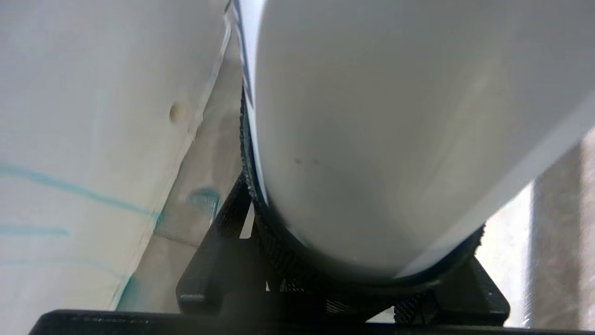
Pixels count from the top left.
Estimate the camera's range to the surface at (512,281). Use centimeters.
24.3
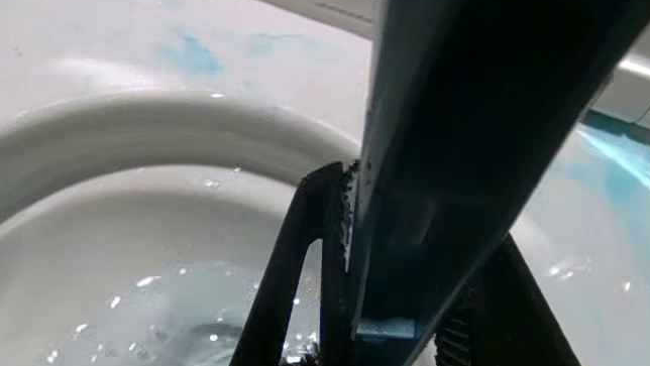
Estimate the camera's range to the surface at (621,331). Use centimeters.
25.7
